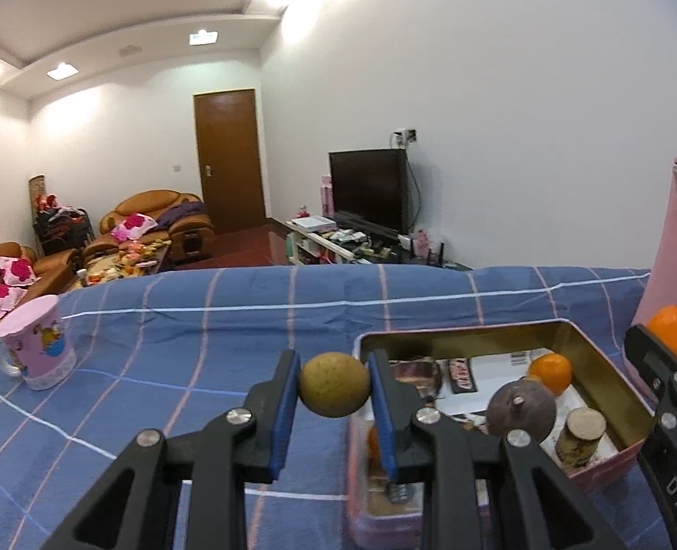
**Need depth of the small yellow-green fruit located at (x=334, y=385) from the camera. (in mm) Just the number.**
100

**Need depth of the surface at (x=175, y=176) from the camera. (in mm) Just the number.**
3530

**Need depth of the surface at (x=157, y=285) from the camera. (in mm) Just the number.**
317

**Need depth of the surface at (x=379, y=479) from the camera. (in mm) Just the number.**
154

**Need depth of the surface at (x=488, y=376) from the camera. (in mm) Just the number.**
227

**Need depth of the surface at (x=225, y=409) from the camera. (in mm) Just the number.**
215

